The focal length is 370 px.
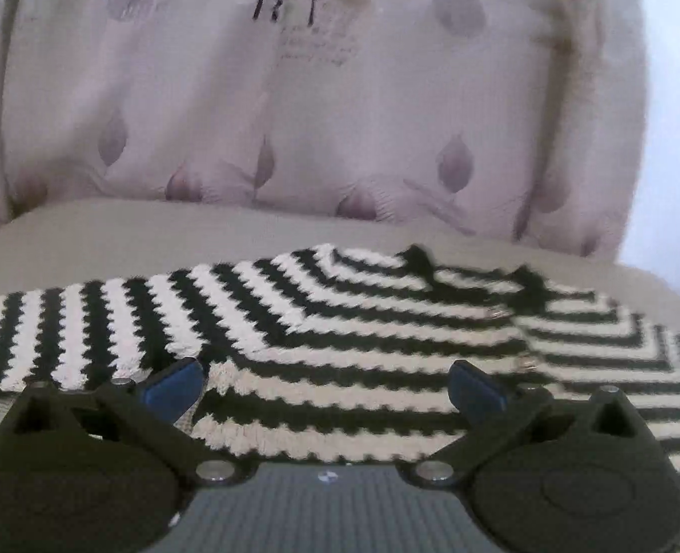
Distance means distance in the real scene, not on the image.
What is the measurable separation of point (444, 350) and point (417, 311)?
5.5 cm

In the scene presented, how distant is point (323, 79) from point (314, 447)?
0.43 meters

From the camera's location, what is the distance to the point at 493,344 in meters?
0.29

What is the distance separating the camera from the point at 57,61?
0.37m

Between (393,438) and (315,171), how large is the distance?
39.0 cm

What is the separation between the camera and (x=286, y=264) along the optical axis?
1.236ft

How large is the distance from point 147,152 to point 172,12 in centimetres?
21.4

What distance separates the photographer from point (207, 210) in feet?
1.64

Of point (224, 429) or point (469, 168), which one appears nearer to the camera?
point (224, 429)

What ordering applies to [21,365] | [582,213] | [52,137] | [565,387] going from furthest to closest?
[582,213]
[52,137]
[565,387]
[21,365]

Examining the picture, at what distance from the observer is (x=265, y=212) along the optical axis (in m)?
0.52

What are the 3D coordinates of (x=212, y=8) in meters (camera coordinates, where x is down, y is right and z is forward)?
(-0.365, -0.170, 0.393)

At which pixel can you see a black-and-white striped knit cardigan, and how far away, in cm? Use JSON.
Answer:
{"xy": [381, 338], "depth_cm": 28.3}

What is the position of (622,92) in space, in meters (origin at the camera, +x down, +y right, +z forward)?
(-0.309, 0.484, 0.443)

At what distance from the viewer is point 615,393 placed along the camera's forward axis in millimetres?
79

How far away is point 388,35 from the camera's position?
420 mm

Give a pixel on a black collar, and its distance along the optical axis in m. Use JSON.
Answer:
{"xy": [527, 284], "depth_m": 0.403}

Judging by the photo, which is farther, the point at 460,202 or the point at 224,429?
the point at 460,202

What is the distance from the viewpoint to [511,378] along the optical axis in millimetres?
250
